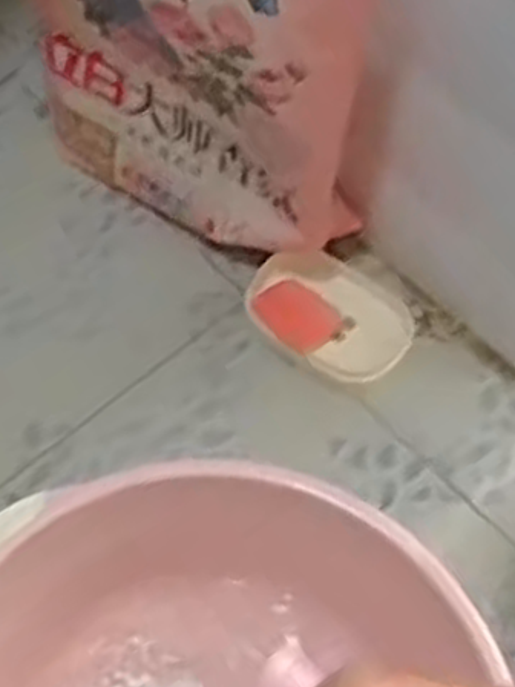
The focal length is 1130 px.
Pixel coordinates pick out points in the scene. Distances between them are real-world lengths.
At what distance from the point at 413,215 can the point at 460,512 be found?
0.683ft

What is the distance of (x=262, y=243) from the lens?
0.83 metres

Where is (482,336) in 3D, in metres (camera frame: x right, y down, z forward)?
(0.163, -0.006, 0.838)

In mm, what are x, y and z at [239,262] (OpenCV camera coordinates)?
(-14, -62, 863)

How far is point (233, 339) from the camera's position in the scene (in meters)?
0.83

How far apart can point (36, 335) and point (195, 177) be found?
0.17 metres

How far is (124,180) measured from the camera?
872 millimetres

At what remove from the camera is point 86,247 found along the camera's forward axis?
0.86 m

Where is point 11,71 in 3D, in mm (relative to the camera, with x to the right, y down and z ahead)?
(-214, -236, 962)

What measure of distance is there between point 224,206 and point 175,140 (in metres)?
0.06

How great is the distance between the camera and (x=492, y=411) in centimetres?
81.1

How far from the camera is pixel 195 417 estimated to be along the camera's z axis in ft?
2.61

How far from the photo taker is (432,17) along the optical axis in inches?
26.28

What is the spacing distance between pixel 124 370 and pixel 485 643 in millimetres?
324

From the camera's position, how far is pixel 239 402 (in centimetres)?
79.4

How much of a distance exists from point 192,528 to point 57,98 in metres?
0.38

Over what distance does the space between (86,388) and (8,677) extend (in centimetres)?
20.7

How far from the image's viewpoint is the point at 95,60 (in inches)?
32.11
